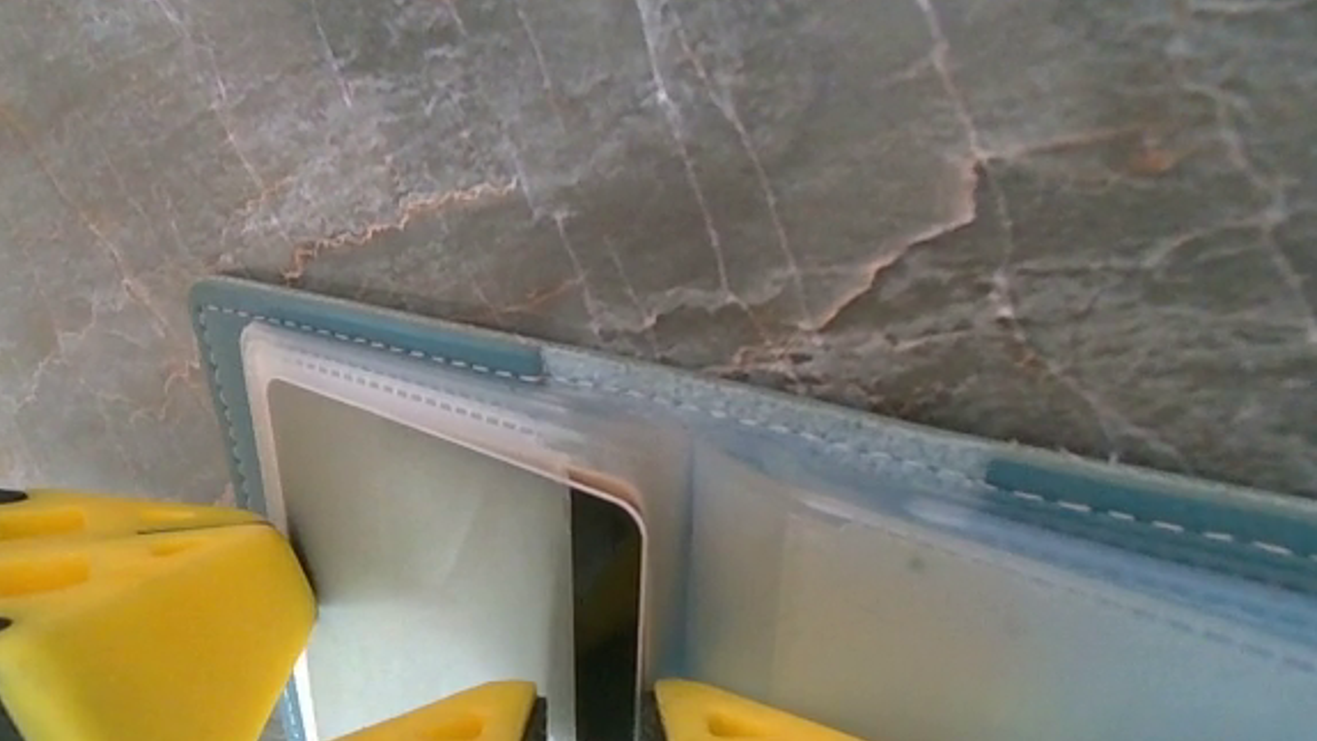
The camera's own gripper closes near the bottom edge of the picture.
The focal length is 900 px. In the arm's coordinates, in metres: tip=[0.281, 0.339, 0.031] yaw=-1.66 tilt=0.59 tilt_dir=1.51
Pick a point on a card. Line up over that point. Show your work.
Card: at (450, 572)
Going straight down, the gripper lands at: (610, 699)
Gap right in the image ≈ -0.022 m
Gap up in the image ≈ 0.007 m
Image right, in the arm's axes = (cos(yaw), sin(yaw)) = (cos(-1.66), sin(-1.66)) = (-0.089, -0.996)
Image up, in the arm's axes = (-sin(yaw), cos(yaw)) = (0.996, -0.089)
Move = gap right × image right + gap up × image up = -0.022 × (-0.089, -0.996) + 0.007 × (0.996, -0.089) = (0.009, 0.021) m
Target = tip + move = (0.281, 0.339) + (0.009, 0.021) = (0.290, 0.360) m
Length of the move = √(0.009² + 0.021²) = 0.023 m
Already lined up (within 0.02 m)? 0.023 ≥ 0.02, so no
